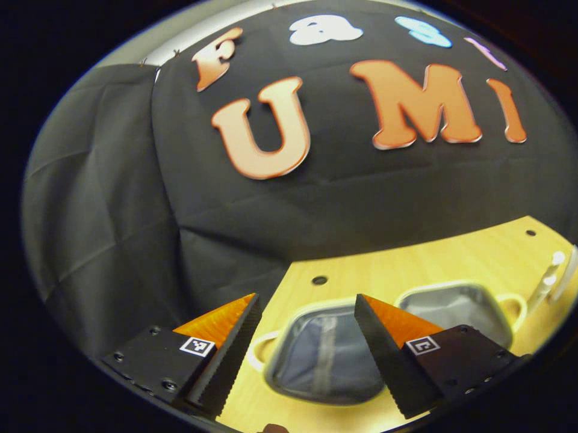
* **the wooden table at 427,258 ↔ the spot at pixel 395,110 distance:** 55.7 centimeters
* **larger camera distance the spot at pixel 244,312 or the spot at pixel 363,135:** the spot at pixel 363,135
* **the spot at pixel 428,121–the spot at pixel 363,135 distance:** 22.0 centimeters
* **distance from camera to the wooden table at 427,258:** 52.1 centimeters
* **the spot at pixel 406,338 distance from lens:** 6.7 centimeters
* **estimated depth of the spot at pixel 395,110:** 41.1 centimeters
* **the spot at pixel 390,142 or the spot at pixel 329,217 farther away:** the spot at pixel 329,217
* **the spot at pixel 428,121 z distance from camera:** 39.2 centimeters
